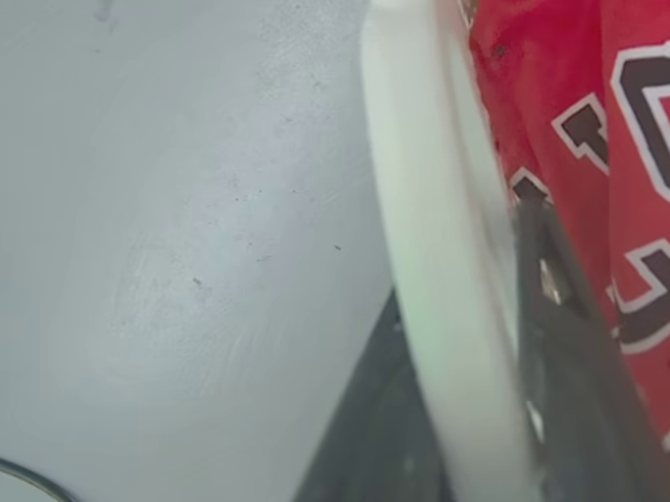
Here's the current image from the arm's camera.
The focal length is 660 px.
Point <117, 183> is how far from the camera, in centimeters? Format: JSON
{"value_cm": 41.9}
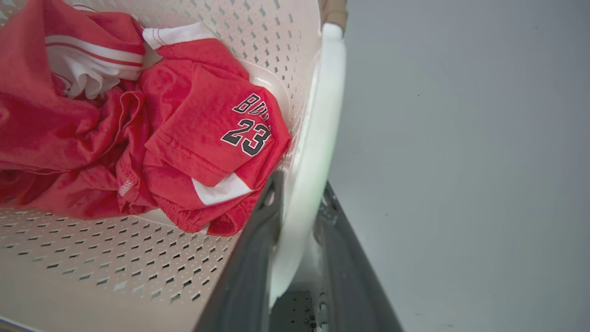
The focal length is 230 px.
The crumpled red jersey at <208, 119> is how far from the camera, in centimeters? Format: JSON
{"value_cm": 20.0}
